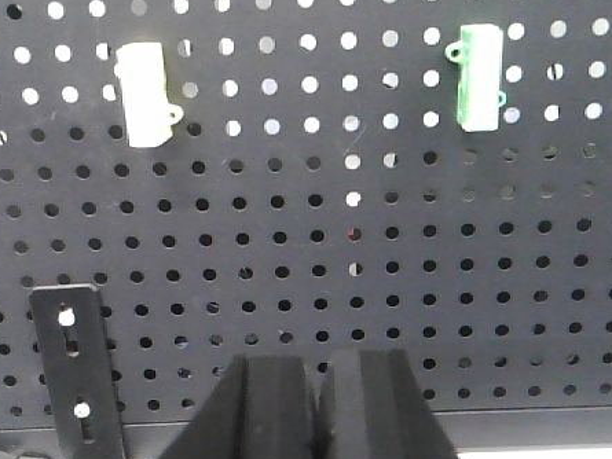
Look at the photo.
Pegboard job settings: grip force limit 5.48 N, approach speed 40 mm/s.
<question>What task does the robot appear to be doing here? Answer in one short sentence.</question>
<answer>It seems to be working at a pegboard, perhaps to place or remove the pieces on it.</answer>
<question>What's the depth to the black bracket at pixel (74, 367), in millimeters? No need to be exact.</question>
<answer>306 millimetres.</answer>
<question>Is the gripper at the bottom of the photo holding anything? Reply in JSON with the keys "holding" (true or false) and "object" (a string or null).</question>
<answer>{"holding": false, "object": null}</answer>
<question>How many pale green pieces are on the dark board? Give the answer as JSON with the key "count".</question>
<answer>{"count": 2}</answer>
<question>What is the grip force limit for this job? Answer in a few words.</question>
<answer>5.48 N</answer>
